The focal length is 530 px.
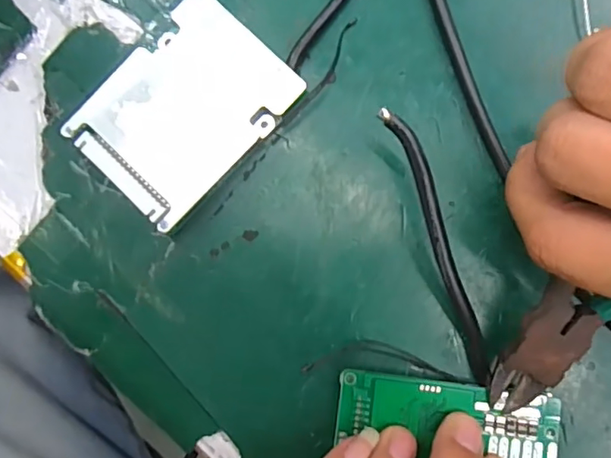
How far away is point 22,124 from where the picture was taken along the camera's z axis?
0.737ft

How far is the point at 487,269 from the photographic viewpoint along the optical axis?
20.9cm

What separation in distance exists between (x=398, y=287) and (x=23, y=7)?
19.8 cm

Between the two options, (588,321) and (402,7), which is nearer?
(588,321)

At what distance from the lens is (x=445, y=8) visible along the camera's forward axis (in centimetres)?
20.9

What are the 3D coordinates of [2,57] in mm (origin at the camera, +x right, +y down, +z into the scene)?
(-130, -74, 227)

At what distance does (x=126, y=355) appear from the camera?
0.215 m

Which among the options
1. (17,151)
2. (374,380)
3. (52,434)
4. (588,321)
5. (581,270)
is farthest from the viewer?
(52,434)

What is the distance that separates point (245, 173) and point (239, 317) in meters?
0.059

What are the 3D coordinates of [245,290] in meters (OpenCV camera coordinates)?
(-0.025, 0.025, 0.215)

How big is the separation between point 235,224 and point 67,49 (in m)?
0.104

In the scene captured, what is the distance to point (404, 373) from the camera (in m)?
0.208

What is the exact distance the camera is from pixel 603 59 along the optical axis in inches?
4.91

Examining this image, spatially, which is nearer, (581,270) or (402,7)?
(581,270)

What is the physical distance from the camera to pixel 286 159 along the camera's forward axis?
21.6 centimetres

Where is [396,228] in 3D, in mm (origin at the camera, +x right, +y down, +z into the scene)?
(36, 0, 210)

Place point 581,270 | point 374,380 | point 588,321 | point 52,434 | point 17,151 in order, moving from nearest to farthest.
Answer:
point 581,270
point 588,321
point 374,380
point 17,151
point 52,434

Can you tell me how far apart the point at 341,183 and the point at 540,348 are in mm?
94

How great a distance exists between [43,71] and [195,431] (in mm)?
164

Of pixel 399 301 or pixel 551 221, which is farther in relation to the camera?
pixel 399 301

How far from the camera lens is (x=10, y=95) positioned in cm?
22.6

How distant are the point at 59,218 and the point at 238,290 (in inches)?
3.19

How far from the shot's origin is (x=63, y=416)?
45.6 cm
